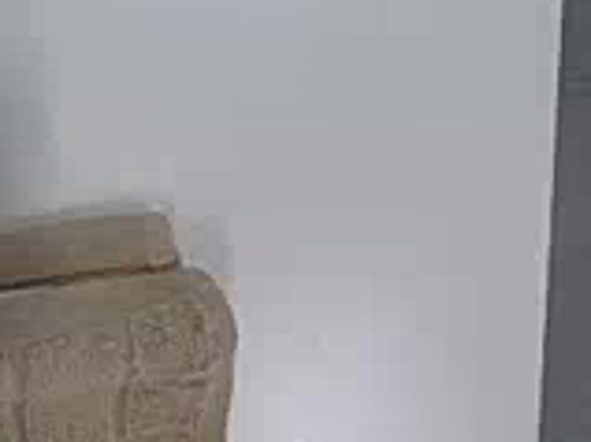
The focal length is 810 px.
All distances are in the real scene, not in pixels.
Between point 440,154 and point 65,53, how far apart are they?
0.515 feet

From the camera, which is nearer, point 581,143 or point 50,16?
point 50,16

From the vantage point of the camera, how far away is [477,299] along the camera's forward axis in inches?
14.28

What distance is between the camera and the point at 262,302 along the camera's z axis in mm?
301

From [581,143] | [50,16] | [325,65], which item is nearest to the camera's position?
[50,16]

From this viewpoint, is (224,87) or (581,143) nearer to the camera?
(224,87)

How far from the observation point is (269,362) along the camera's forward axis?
1.005 ft

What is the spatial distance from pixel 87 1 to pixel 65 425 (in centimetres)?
13.3

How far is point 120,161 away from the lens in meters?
0.265

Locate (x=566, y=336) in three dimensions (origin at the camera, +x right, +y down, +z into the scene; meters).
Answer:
(0.604, 0.257, 1.760)

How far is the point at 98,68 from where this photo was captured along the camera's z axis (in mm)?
257

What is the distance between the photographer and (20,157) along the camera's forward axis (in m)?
0.250

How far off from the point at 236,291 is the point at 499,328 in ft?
0.469

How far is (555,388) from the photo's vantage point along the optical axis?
69.60 inches

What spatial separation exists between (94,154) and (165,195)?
2.7 cm

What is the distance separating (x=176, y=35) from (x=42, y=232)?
7.6 cm

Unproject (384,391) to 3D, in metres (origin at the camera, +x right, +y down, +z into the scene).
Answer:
(0.038, 0.074, 0.341)

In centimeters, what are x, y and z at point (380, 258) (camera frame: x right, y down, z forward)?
(3.5, 1.6, 32.9)

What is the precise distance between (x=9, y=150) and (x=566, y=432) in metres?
1.808

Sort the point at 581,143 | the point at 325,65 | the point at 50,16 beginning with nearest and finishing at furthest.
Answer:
the point at 50,16 → the point at 325,65 → the point at 581,143

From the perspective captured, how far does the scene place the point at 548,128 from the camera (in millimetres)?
367

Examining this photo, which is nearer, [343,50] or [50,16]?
[50,16]

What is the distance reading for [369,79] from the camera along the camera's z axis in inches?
12.26
